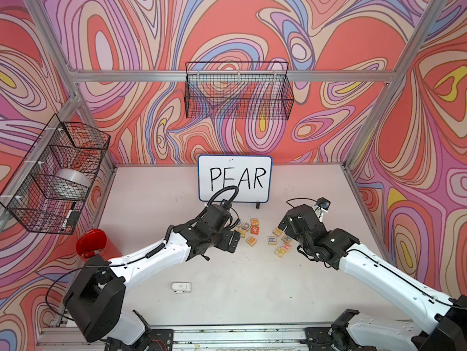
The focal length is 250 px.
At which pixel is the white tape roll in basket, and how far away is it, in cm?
(77, 184), 71.4 cm
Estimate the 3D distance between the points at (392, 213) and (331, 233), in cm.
53.9
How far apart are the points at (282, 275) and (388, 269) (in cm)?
44.9
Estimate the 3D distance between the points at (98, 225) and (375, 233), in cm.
115.3
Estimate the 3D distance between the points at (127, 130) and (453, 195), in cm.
118.0
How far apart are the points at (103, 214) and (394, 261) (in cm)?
118.0
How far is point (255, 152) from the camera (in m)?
1.220
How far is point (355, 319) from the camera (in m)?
0.653
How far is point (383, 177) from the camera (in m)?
1.001
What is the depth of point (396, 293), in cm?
45.2
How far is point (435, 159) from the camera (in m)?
0.757
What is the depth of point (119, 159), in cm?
123.4
